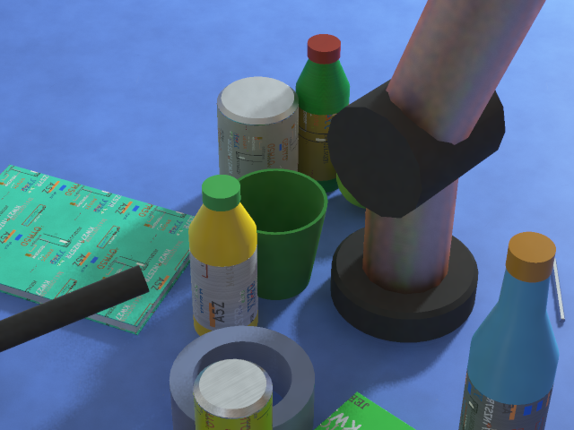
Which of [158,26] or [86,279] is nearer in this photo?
[86,279]

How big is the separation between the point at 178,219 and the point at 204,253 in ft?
0.567

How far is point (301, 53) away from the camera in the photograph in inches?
55.49

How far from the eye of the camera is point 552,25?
1457 mm

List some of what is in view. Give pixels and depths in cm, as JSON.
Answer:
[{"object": "can", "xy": [257, 126], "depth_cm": 112.7}]

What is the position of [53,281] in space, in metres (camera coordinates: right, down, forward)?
(-0.202, 0.058, 1.108)

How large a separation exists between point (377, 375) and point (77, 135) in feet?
1.422

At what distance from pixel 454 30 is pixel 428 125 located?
3.65 inches

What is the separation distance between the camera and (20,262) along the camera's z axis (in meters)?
1.127

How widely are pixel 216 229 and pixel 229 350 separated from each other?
96 mm

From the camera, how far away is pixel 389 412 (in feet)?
3.315

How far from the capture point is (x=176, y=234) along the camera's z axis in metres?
1.157

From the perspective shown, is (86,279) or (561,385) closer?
(561,385)

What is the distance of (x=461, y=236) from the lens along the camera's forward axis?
1174mm

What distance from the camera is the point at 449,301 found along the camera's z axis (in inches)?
41.63

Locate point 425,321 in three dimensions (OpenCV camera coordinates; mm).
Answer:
(114, 87, 1050)

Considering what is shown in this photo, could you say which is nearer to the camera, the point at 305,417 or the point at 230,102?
the point at 305,417

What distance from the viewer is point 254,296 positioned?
105.2 centimetres
